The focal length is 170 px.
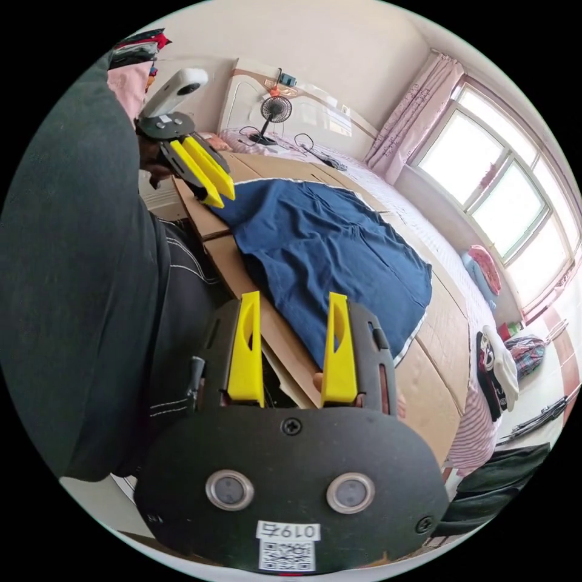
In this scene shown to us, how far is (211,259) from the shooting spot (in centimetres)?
25.4

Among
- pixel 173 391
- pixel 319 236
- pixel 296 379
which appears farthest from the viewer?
pixel 319 236

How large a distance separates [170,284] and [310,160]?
1119 millimetres

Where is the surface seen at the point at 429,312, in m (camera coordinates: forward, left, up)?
(0.386, -0.380, -0.044)

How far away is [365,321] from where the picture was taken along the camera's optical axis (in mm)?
90

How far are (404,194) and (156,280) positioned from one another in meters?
2.670

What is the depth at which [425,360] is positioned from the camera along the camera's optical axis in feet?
0.928

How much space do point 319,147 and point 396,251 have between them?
4.993ft

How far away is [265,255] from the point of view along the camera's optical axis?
27.6 centimetres

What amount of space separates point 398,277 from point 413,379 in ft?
0.836

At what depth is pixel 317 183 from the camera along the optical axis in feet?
1.812

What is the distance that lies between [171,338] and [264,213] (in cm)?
30.2

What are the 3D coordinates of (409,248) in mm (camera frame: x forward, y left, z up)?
(528, -426, 175)

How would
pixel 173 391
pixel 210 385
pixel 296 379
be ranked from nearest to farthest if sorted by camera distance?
pixel 210 385, pixel 173 391, pixel 296 379

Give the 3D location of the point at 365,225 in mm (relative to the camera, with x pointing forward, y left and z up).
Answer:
(486, -230, 226)

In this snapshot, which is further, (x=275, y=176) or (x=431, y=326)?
(x=275, y=176)

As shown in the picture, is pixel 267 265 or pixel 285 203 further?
pixel 285 203

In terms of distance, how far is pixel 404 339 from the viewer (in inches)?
11.14

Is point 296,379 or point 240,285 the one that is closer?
point 296,379

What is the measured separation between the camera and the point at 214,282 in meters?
0.240

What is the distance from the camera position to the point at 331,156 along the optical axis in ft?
4.070

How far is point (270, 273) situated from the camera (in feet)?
0.846

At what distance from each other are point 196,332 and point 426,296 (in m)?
0.551
